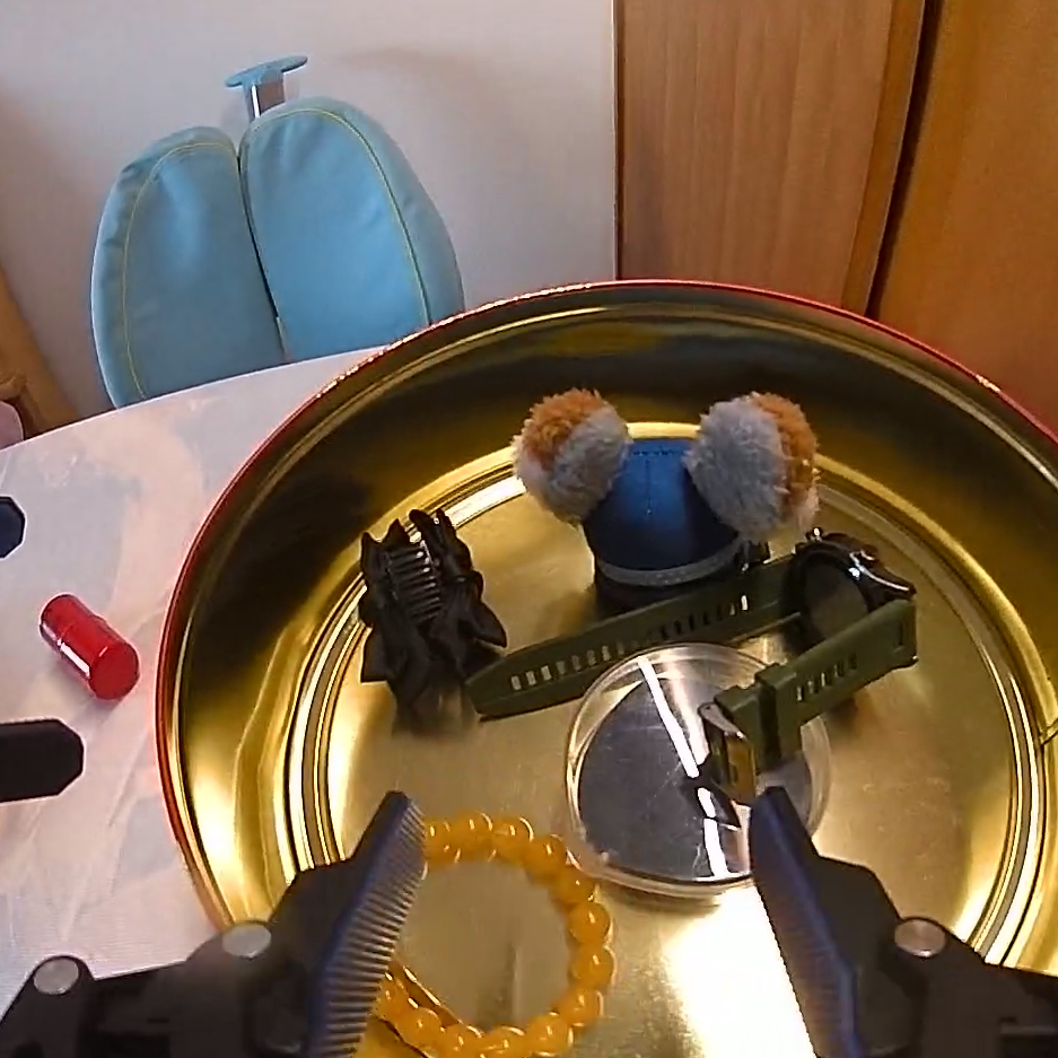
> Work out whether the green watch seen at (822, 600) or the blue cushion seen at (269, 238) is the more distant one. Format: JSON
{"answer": "blue cushion"}
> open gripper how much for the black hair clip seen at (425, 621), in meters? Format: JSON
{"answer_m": 0.040}
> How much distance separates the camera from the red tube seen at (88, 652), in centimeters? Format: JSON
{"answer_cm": 21.7}
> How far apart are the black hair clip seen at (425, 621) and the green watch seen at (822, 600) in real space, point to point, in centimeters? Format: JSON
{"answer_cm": 12.7}
